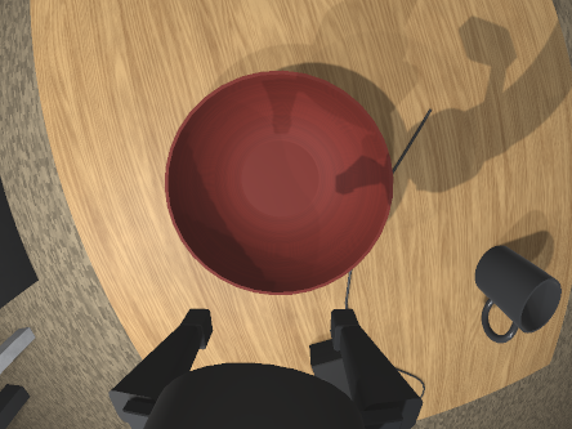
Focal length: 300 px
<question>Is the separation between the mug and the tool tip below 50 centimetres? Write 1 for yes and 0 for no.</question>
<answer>1</answer>
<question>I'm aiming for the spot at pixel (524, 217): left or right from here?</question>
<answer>right</answer>
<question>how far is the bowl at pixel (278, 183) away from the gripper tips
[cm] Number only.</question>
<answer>17.3</answer>
